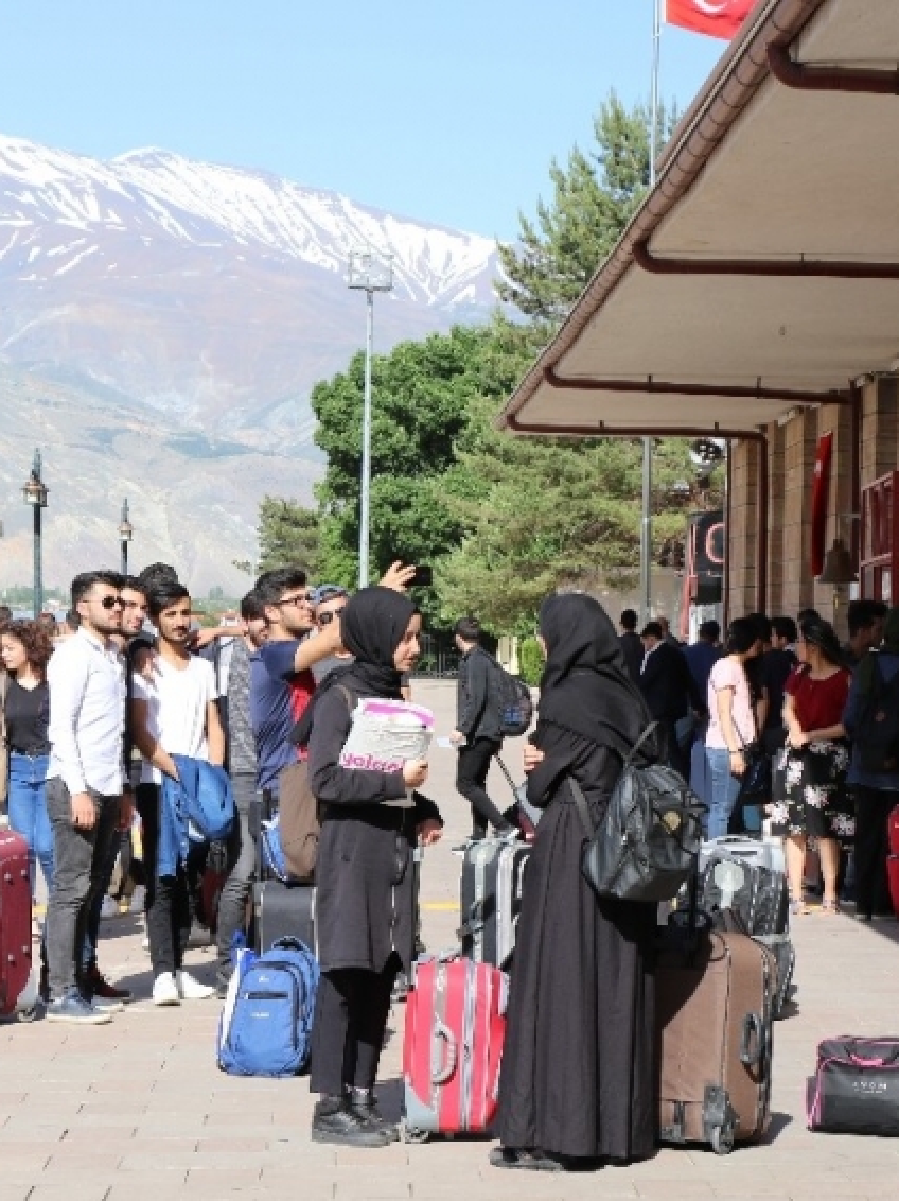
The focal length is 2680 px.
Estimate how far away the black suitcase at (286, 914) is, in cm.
1025.0
